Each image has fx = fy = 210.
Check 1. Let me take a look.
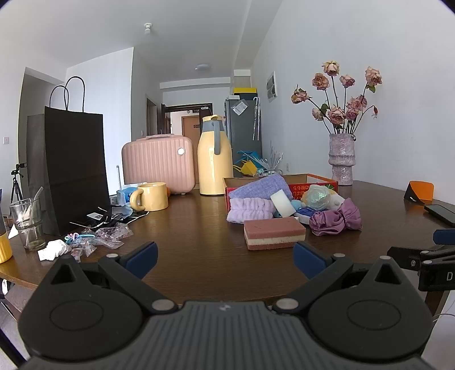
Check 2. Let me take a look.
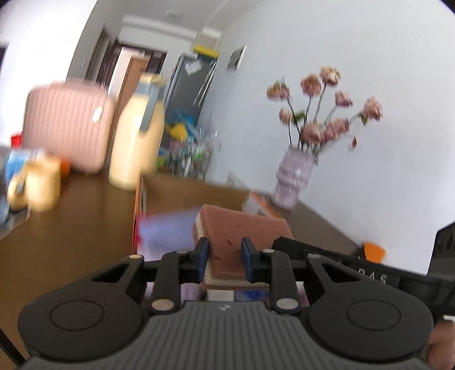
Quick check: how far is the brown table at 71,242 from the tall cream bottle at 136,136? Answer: 12.7 in
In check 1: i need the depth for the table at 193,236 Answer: 16.8 in
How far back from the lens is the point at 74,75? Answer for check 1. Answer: 99.4 in
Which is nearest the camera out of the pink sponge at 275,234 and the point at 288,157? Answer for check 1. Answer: the pink sponge at 275,234
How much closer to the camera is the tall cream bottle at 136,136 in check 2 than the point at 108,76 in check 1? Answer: 82.5 in
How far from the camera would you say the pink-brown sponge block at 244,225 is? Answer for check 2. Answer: 6.5 in
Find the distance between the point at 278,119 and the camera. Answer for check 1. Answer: 98.6 in
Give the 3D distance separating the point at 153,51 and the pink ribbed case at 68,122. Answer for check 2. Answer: 177.7 in
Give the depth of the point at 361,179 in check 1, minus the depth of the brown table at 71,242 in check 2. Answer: 29.2 in
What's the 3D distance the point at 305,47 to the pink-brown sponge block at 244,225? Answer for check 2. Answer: 58.1 in
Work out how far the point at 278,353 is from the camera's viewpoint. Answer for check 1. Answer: 1.5 in
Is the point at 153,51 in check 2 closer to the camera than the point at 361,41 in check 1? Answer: no
